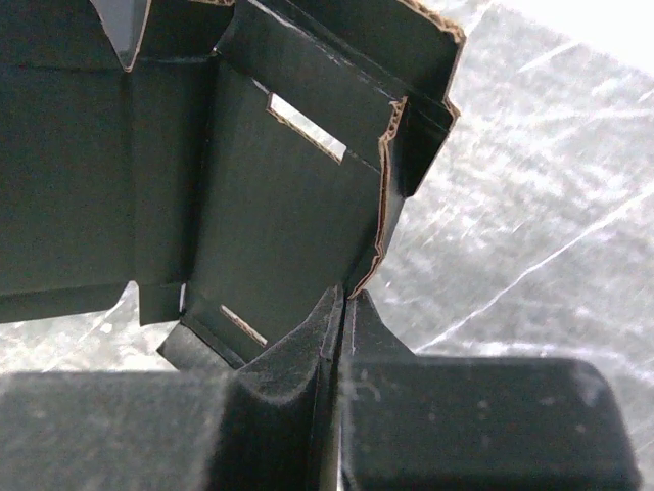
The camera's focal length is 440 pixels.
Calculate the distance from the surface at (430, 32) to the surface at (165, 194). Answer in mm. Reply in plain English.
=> The vector from the surface at (430, 32) to the surface at (165, 194) has a length of 116 millimeters.
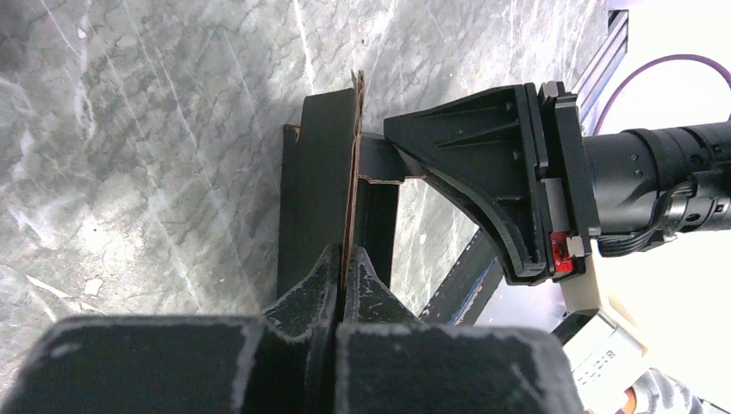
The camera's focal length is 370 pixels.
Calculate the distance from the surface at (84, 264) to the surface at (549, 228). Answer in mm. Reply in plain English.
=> The vector from the surface at (84, 264) to the surface at (549, 228) has a length of 215 millimeters.
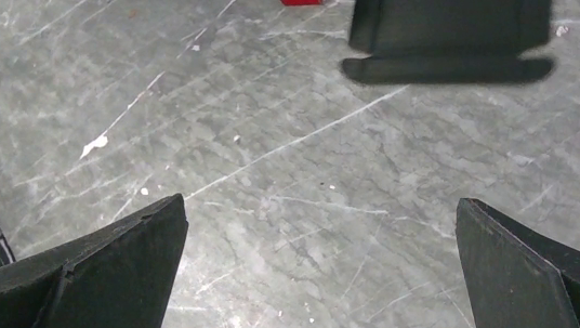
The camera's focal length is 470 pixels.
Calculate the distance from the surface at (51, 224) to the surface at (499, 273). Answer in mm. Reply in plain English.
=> The vector from the surface at (51, 224) to the surface at (499, 273) has a length of 440 millimeters.
